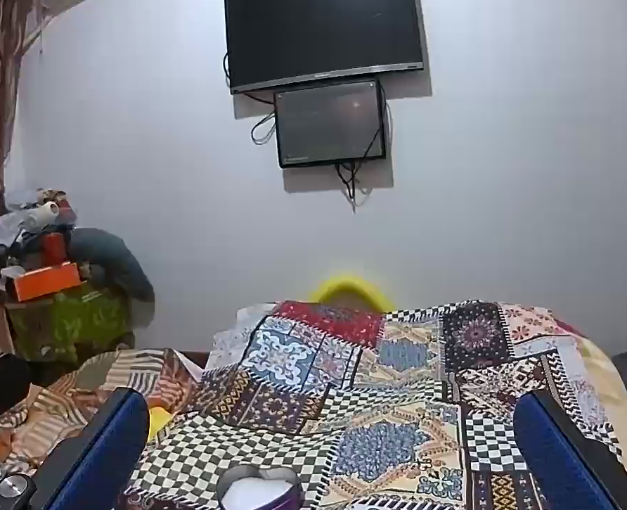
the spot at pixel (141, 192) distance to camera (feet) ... 6.0
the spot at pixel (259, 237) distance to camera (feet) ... 5.7
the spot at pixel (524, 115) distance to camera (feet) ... 4.6
